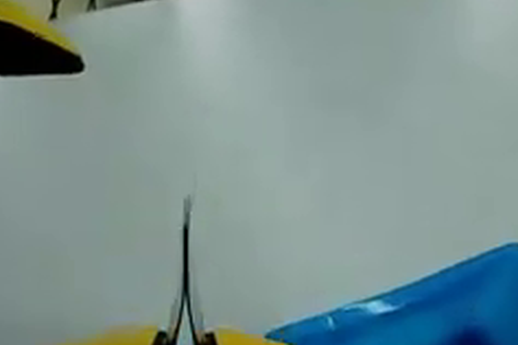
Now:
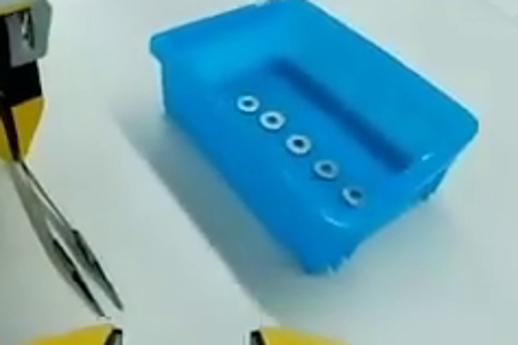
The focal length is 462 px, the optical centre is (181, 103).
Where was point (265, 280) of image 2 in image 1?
out of view
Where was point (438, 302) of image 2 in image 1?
out of view
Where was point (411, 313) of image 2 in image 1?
out of view
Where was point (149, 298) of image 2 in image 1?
out of view
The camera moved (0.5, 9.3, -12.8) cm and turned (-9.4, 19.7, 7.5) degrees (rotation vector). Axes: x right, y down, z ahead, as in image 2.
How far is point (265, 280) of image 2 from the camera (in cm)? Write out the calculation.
Same point in image 1: out of view, so can't triangulate
Depth by eye ≈ 21.1 cm
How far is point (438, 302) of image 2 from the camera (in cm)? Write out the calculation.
Same point in image 1: out of view, so can't triangulate
Depth by eye ≈ 19.3 cm
